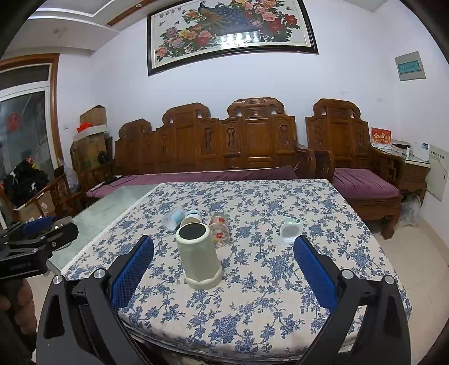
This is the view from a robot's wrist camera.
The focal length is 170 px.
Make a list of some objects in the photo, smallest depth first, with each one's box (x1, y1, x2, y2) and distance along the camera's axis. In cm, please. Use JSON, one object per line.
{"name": "white plastic cup", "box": [175, 222, 223, 290], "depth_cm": 31.8}
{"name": "white plastic cup", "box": [280, 217, 303, 244], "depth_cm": 43.1}
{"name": "clear plastic cup", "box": [209, 212, 230, 248], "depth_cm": 46.6}
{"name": "white plastic cup", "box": [180, 210, 203, 227], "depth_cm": 52.0}
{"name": "clear plastic cup", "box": [161, 207, 186, 231], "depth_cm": 56.2}
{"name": "wooden armchair", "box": [306, 99, 404, 239], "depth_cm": 97.6}
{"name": "wooden sofa", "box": [81, 97, 316, 189], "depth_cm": 149.0}
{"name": "cardboard box", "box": [70, 133, 107, 175], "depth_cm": 157.3}
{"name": "cardboard box", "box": [80, 105, 107, 126], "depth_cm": 169.7}

